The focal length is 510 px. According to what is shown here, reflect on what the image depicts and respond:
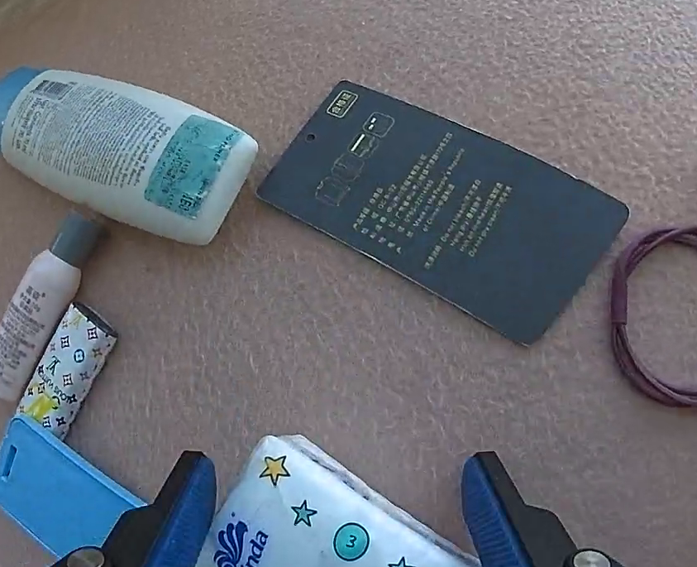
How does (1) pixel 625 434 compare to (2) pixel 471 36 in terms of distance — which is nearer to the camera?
(1) pixel 625 434

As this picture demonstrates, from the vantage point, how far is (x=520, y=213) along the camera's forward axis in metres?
0.13

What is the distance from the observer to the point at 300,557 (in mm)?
96

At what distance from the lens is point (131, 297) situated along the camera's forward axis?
0.16 meters

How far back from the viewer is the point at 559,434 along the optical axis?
116 millimetres

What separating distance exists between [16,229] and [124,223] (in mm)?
65

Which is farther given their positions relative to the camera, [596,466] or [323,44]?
[323,44]

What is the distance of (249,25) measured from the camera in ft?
0.59

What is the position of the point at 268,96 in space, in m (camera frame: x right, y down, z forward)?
(-0.027, -0.065, 0.167)

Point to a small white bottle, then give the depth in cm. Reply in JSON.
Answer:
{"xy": [33, 311], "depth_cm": 14.8}

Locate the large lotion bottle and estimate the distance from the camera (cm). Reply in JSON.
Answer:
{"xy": [116, 154], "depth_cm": 14.5}

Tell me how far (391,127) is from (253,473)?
10.6 centimetres

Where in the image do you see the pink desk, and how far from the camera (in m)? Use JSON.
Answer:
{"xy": [500, 5], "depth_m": 0.156}

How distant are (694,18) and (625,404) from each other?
0.14m

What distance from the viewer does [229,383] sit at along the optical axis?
141mm

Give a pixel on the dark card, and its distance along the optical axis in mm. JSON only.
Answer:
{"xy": [442, 212], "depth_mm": 139}

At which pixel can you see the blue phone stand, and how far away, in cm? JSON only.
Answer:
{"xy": [58, 497], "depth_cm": 13.3}

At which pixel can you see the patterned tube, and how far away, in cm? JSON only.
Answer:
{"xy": [70, 373], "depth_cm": 14.5}

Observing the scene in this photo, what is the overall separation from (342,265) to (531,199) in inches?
2.20

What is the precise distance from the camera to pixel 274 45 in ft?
0.57

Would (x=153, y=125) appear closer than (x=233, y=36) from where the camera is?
Yes

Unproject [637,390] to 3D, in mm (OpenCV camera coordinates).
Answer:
(74, 26, 114)

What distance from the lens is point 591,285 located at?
12.5cm
